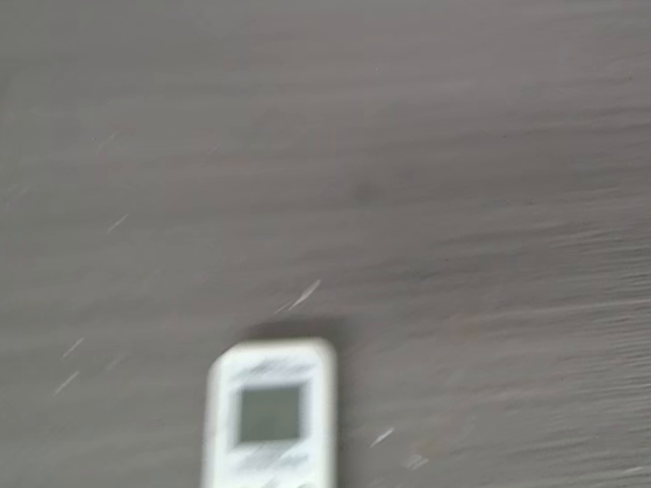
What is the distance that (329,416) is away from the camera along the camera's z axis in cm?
26.9

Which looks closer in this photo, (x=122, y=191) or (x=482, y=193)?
(x=482, y=193)

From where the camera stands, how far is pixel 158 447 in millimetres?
293

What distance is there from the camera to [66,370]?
30.8 cm

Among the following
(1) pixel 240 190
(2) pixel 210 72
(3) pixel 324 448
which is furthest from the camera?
(2) pixel 210 72

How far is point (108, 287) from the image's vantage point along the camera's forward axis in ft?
1.043

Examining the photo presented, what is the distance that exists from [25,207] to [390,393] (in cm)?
20.3

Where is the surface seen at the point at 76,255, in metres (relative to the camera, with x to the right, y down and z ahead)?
(-0.118, 0.003, 0.325)

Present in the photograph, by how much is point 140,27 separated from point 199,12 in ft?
0.111

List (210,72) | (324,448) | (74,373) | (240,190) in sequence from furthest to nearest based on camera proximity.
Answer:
(210,72)
(240,190)
(74,373)
(324,448)

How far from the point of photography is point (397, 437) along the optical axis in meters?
0.280

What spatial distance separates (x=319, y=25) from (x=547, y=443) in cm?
24.9

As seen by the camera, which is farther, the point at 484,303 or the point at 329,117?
the point at 329,117

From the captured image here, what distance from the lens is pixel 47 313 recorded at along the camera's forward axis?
1.041 feet

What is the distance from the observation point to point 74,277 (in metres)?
0.321

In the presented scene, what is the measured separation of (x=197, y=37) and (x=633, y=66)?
0.259m

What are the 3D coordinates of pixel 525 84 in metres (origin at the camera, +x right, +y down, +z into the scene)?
(0.116, -0.087, 0.329)

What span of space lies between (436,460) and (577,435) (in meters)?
0.066

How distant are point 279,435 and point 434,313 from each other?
8.7cm

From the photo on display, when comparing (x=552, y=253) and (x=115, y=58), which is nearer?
(x=552, y=253)

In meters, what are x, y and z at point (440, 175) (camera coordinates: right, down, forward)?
(0.062, -0.034, 0.317)

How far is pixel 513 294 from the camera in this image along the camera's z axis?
0.959 feet

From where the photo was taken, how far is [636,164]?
0.306 meters
